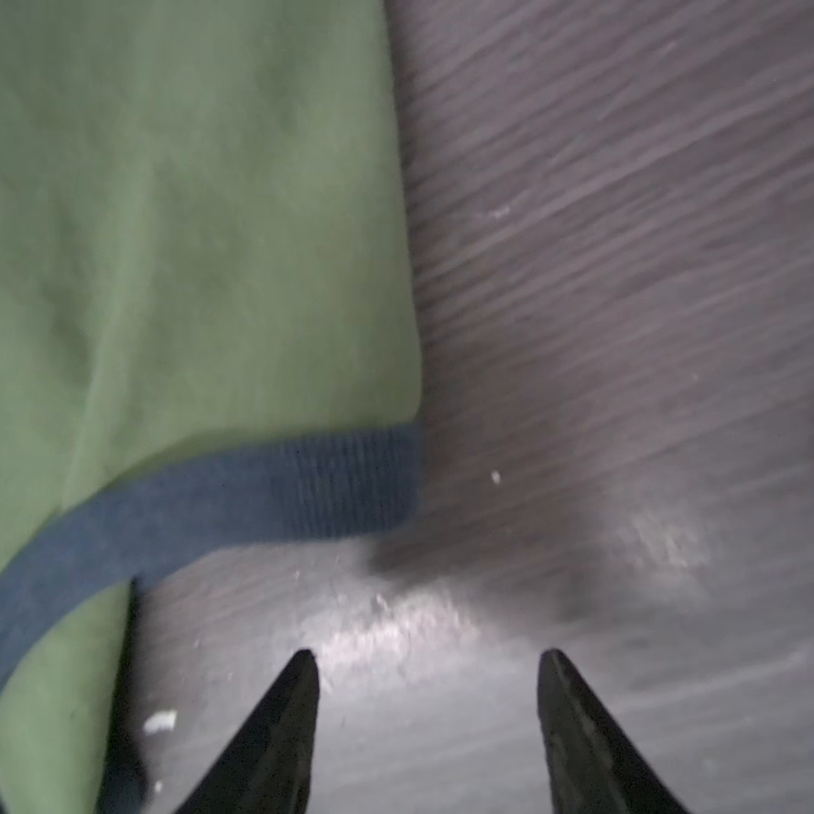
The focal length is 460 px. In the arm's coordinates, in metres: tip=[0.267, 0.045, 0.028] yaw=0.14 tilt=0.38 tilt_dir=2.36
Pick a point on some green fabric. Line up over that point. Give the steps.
Green fabric: at (109, 266)
Where the gripper would land: (446, 615)
Error right in the image ≈ -0.069 m
Error up in the image ≈ 0.077 m
Image right, in the arm's axes = (cos(yaw), sin(yaw)) = (cos(0.14), sin(0.14)) = (0.990, 0.140)
Image up, in the arm's axes = (-sin(yaw), cos(yaw)) = (-0.140, 0.990)
Move = error right × image right + error up × image up = -0.069 × (0.990, 0.140) + 0.077 × (-0.140, 0.990) = (-0.079, 0.067) m
Goal = tip + move = (0.267, 0.045) + (-0.079, 0.067) = (0.188, 0.112) m
Distance to move = √((-0.079)² + 0.067²) = 0.104 m
Lined up before moving (within 0.02 m)? 0.104 ≥ 0.02, so no
